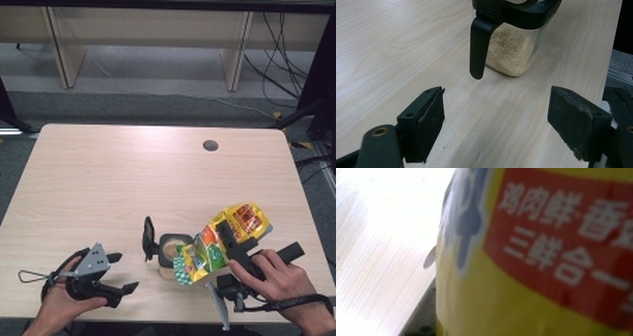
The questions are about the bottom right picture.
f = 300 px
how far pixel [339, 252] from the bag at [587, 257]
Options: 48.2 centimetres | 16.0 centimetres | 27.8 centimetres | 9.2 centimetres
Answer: 27.8 centimetres
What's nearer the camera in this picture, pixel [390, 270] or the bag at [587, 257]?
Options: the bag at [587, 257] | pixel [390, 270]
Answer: the bag at [587, 257]
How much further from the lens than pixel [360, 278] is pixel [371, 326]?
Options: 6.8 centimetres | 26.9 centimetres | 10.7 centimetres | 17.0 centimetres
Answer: 10.7 centimetres
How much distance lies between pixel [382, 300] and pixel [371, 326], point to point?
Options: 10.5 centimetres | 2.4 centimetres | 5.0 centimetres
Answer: 5.0 centimetres
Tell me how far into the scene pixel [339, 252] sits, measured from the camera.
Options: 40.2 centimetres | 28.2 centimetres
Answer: 28.2 centimetres
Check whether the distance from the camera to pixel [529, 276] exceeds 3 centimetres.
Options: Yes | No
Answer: Yes
